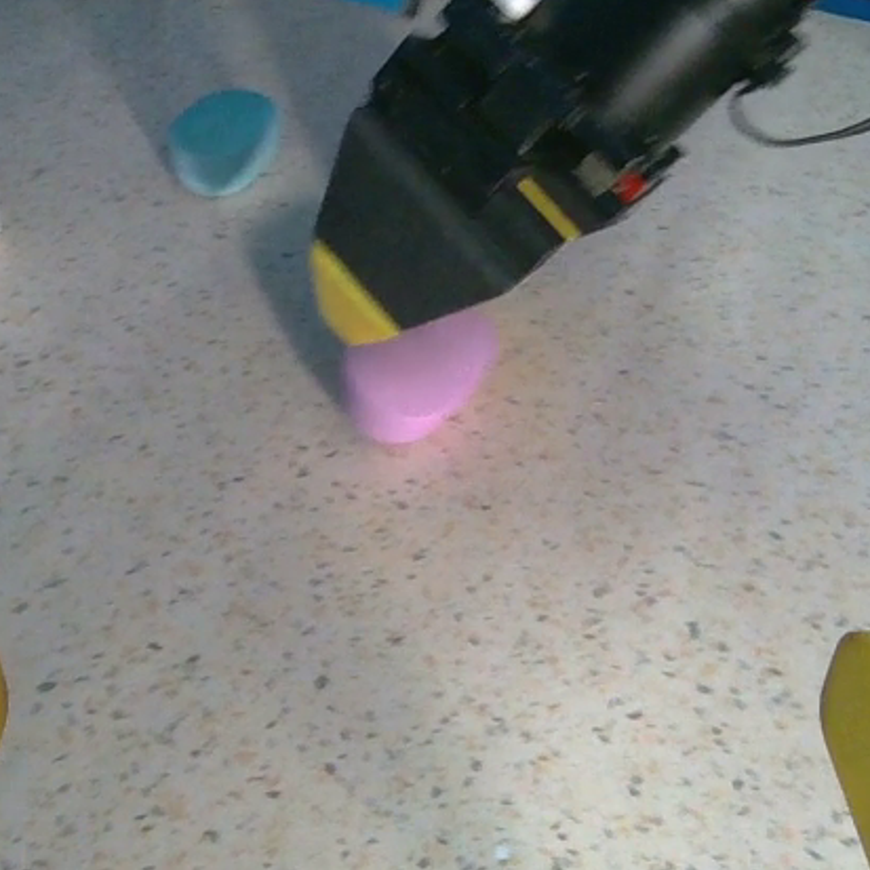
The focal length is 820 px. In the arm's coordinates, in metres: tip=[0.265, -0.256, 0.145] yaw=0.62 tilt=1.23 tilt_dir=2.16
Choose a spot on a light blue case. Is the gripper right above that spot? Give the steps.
Light blue case: pixel (224, 142)
Spot straight below the gripper: below the picture
Gap right in the picture ≈ -0.076 m
Gap up in the picture ≈ 0.281 m
Picture right, in the arm's axes = (cos(yaw), sin(yaw)) = (cos(0.62), sin(0.62)) = (0.814, 0.581)
Picture up, in the arm's axes = (-sin(yaw), cos(yaw)) = (-0.581, 0.814)
Move = gap right × picture right + gap up × picture up = -0.076 × (0.814, 0.581) + 0.281 × (-0.581, 0.814) = (-0.225, 0.185) m
Goal = tip + move = (0.265, -0.256) + (-0.225, 0.185) = (0.040, -0.071) m
Length of the move = √((-0.225)² + 0.185²) = 0.291 m
Lined up (within 0.02 m)? 0.291 ≥ 0.02, so no
